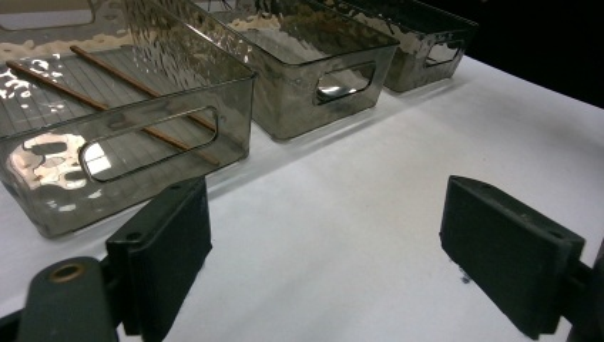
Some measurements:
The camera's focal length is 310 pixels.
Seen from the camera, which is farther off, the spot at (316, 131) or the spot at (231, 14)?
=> spot at (231, 14)
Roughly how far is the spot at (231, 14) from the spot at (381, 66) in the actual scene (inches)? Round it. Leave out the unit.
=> 10
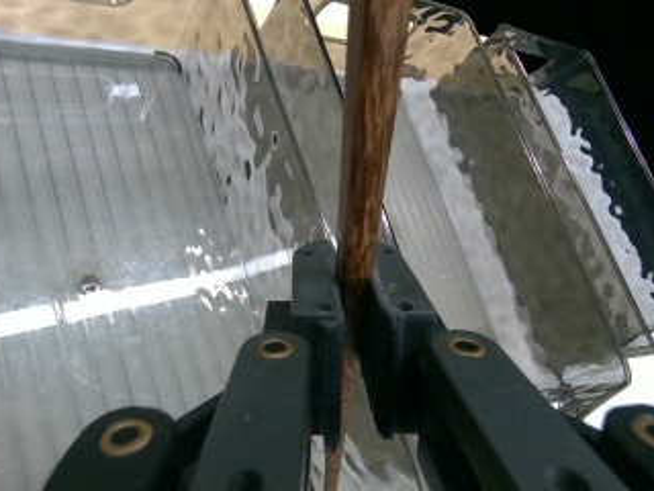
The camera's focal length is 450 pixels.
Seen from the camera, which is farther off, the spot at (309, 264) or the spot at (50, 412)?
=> spot at (50, 412)
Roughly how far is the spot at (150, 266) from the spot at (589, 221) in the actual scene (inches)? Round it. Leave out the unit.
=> 11
